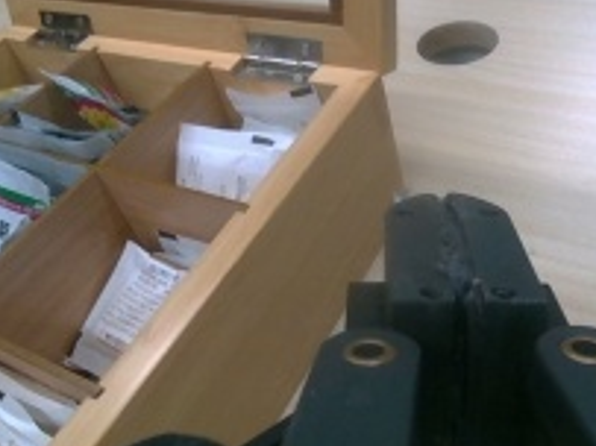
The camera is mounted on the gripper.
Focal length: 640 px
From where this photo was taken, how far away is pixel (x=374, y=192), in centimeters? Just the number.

26.4

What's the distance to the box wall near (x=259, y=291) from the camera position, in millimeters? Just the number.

212

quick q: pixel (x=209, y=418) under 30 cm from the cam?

yes

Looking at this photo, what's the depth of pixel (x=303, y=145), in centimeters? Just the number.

22.5

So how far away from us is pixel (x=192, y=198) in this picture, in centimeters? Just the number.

22.6

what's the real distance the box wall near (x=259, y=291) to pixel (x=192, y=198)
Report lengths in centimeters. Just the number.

4.2

